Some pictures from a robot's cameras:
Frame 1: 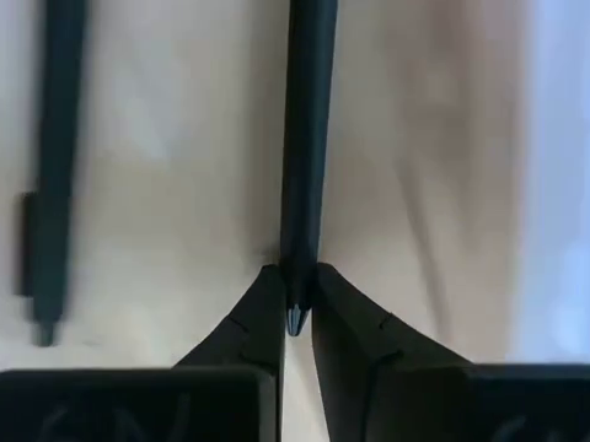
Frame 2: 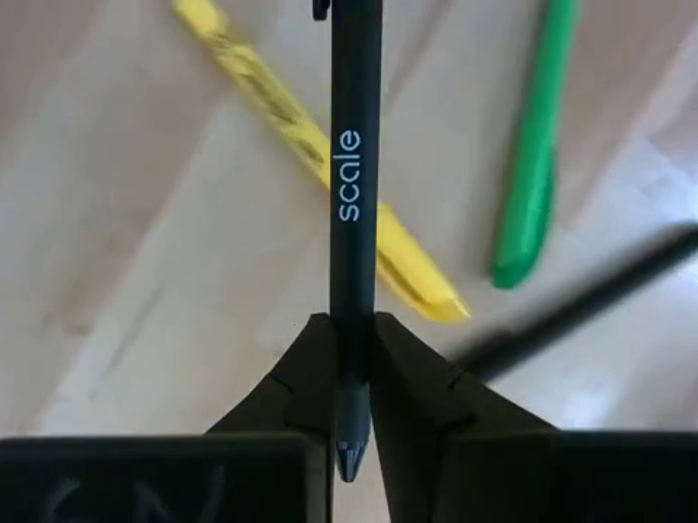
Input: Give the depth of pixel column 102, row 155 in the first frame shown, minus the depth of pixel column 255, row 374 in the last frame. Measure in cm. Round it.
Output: -6 cm
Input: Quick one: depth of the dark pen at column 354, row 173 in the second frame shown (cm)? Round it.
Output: 9 cm
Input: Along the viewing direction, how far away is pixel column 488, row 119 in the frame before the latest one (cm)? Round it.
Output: 10 cm
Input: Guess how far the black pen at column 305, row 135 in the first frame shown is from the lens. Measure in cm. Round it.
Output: 10 cm
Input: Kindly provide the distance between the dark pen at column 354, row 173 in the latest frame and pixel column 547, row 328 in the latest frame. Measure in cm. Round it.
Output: 13 cm
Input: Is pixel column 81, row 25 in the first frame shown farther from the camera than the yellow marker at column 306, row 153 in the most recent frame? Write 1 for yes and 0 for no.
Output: 0
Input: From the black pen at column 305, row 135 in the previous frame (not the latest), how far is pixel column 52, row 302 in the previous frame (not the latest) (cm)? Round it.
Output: 8 cm
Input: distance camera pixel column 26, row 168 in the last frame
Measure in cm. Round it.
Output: 13 cm
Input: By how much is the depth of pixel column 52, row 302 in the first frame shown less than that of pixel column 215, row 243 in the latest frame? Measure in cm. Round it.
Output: 5 cm
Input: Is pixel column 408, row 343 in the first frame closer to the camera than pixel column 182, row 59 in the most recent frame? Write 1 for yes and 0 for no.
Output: 1
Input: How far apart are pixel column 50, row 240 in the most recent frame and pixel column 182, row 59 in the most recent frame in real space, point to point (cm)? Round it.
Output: 7 cm
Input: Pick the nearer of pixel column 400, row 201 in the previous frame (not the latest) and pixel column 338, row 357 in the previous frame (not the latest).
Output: Pixel column 338, row 357 in the previous frame (not the latest)
